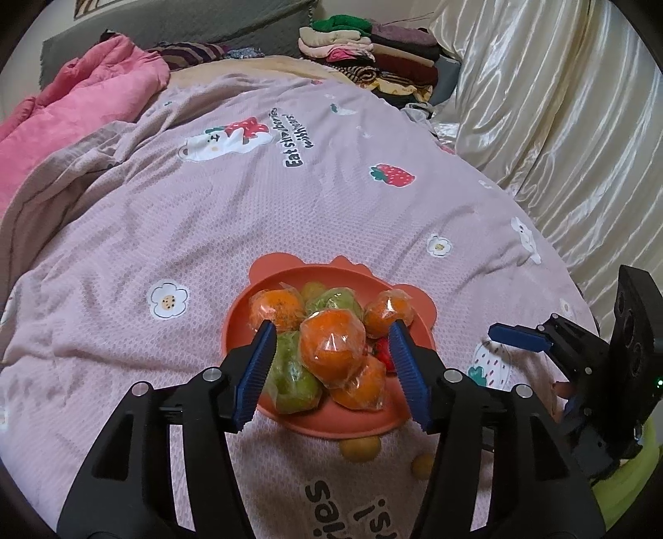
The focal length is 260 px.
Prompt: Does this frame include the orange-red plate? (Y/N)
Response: Y

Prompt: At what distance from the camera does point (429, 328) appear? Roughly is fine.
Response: approx. 187 mm

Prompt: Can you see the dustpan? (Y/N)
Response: N

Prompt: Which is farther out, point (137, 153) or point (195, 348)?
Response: point (137, 153)

